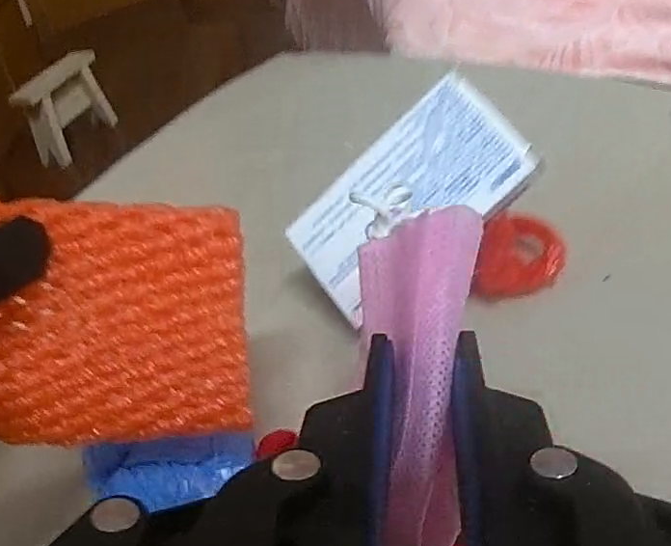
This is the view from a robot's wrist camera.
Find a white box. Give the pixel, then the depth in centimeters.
(413, 188), 23.9 cm

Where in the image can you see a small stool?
(66, 102)

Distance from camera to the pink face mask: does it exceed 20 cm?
No

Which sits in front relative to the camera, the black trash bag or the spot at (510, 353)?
No black trash bag in this image

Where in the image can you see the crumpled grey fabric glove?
Crumpled grey fabric glove not found

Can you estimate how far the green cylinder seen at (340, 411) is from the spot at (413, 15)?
Not visible

